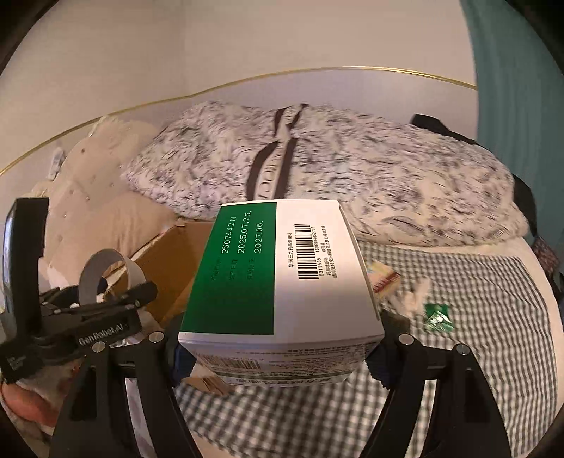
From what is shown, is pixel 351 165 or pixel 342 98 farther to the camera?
pixel 342 98

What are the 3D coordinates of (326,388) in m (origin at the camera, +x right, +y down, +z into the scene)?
(0.066, 0.225, 0.261)

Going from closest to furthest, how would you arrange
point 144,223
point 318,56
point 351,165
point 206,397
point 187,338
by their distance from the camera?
point 187,338 < point 206,397 < point 351,165 < point 144,223 < point 318,56

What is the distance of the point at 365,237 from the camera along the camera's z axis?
20.63 inches

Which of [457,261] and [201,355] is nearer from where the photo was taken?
[201,355]

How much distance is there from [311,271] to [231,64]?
166.5 centimetres

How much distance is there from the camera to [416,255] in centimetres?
47.5

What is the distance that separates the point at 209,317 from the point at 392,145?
2.414ft

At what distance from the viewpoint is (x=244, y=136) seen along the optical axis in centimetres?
71.6

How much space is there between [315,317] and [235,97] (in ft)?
5.296

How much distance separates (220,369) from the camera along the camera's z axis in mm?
87

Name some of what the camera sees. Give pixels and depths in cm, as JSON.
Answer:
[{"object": "green wrapper", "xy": [437, 317], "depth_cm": 30.0}, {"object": "cardboard box", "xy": [170, 253], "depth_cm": 42.1}]

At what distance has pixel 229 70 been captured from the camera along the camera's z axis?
118.3cm

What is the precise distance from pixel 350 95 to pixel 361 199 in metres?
0.857

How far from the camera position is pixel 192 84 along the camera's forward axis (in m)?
1.338

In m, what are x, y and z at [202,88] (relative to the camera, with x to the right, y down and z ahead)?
(-0.623, -1.160, 1.332)

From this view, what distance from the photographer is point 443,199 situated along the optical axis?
475mm

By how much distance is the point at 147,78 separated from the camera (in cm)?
101.3
